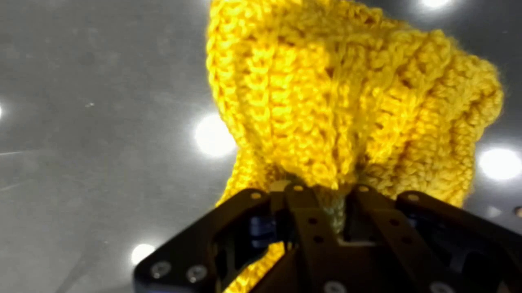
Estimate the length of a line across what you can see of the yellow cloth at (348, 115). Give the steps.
True size ≈ 13.0 cm
Endpoints: (221, 115), (497, 115)
Apparent size = 497 − 221 = 276 px
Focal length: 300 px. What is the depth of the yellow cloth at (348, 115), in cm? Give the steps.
Depth = focal length × true size / apparent size = 300 × 13.0 / 276 = 14.1 cm
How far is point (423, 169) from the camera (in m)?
0.140
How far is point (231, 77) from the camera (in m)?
0.133
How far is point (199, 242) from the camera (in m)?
0.093
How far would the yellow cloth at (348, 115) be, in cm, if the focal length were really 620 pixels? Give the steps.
Depth = focal length × true size / apparent size = 620 × 13.0 / 276 = 29.2 cm
